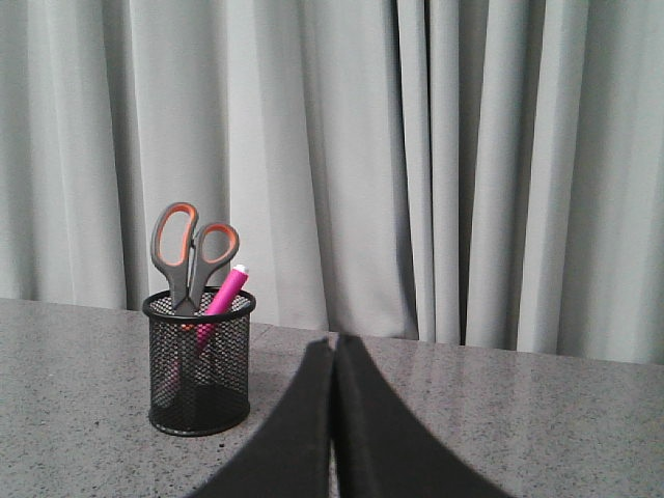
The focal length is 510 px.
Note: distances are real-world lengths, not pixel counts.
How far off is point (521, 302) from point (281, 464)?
1.938ft

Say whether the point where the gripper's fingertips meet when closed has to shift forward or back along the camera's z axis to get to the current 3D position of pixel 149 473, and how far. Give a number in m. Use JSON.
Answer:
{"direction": "forward", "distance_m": 0.229}

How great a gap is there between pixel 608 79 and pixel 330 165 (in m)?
0.329

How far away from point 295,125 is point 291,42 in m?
0.096

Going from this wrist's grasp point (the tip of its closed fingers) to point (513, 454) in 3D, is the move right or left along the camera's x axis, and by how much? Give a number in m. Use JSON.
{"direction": "right", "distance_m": 0.132}

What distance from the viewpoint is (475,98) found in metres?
0.600

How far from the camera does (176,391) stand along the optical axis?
1.310ft

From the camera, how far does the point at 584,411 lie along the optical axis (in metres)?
0.454

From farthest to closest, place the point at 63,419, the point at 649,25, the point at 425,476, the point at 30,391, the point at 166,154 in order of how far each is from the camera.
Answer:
the point at 166,154 → the point at 649,25 → the point at 30,391 → the point at 63,419 → the point at 425,476

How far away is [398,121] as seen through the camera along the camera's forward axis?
61.3cm

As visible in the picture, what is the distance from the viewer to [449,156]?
23.32 inches

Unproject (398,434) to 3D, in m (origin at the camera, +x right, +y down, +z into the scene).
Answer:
(0.009, 0.028, 0.074)

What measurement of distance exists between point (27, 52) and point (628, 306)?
852mm

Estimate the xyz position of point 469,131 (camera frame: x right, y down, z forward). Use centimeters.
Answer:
(15.9, -12.7, 60.7)

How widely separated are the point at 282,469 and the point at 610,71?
62.6 cm

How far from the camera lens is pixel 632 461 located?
0.378m

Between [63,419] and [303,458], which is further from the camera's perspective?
[63,419]

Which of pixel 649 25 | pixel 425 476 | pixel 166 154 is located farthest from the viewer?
pixel 166 154

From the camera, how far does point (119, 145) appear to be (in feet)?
2.288

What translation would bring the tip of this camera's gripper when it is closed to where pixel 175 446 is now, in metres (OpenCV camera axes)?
(-0.120, 0.123, 0.263)

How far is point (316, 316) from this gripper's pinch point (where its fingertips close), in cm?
54.3

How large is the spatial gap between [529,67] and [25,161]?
69.3cm

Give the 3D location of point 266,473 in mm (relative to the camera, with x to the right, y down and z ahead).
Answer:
(-9, 30, 65)

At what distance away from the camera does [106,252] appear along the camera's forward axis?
0.698m

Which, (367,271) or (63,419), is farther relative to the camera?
(367,271)

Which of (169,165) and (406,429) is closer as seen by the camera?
(406,429)

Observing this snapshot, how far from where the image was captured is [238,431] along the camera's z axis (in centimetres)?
40.4
